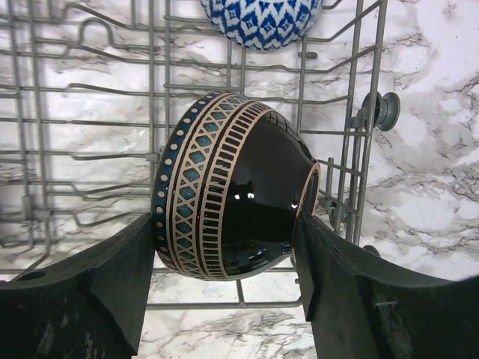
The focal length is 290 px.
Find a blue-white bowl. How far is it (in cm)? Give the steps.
Pixel: (257, 24)
Edge pixels: (214, 25), (312, 25)
Span in the image = 312 - 214 = 98 px
Physical span ≈ 8.7 cm
Distance = focal length × physical span / span in the image = 290 × 8.7 / 98 = 25.7 cm
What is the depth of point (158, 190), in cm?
13.0
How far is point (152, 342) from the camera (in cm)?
32.5
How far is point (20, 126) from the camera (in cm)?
26.7
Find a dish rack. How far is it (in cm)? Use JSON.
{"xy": [28, 220], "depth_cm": 28.0}
